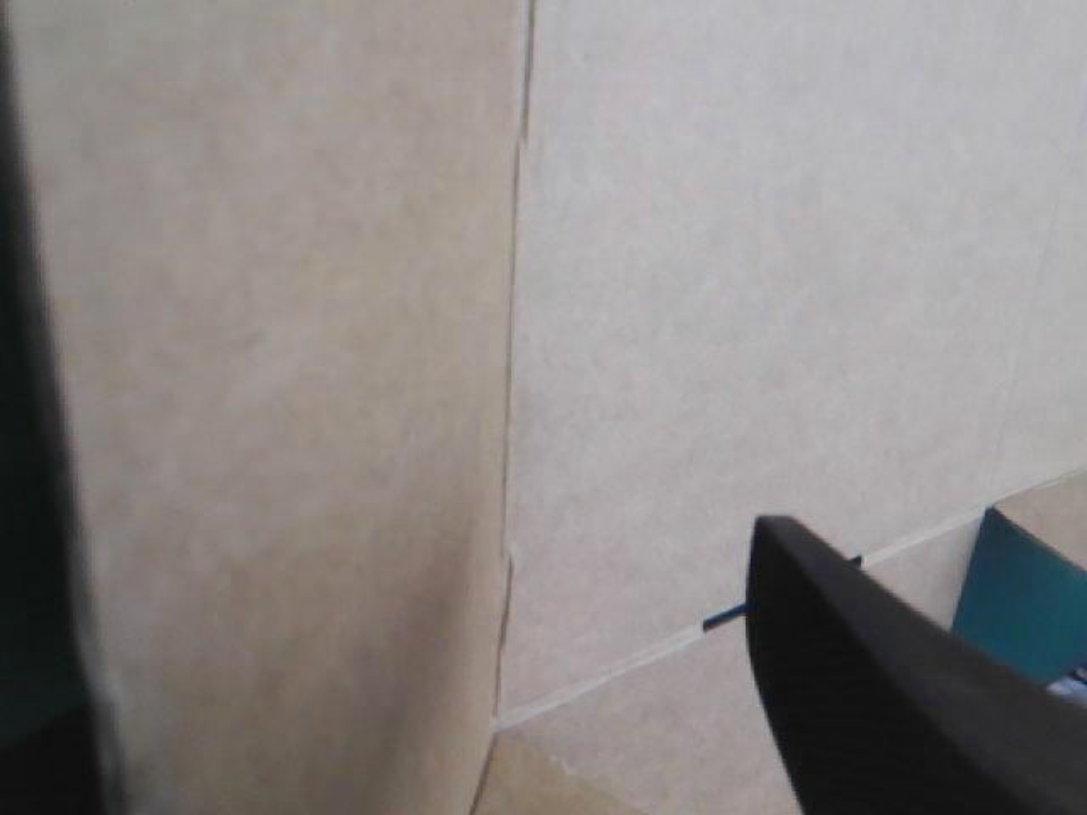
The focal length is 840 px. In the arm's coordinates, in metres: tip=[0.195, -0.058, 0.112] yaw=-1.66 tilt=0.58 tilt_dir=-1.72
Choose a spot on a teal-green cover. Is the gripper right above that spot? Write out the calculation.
Teal-green cover: at (1002, 620)
Spot straight below the gripper: (418, 468)
Gap right in the image ≈ 0.210 m
Gap up in the image ≈ -0.126 m
Image right, in the arm's axes = (cos(yaw), sin(yaw)) = (cos(-1.66), sin(-1.66)) = (-0.089, -0.996)
Image up, in the arm's axes = (-sin(yaw), cos(yaw)) = (0.996, -0.089)
Move = gap right × image right + gap up × image up = 0.210 × (-0.089, -0.996) + (-0.126) × (0.996, -0.089) = (-0.144, -0.198) m
New position = tip + move = (0.195, -0.058) + (-0.144, -0.198) = (0.051, -0.256) m
Length of the move = √((-0.144)² + (-0.198)²) = 0.245 m
Lined up (within 0.02 m)? 0.245 ≥ 0.02, so no
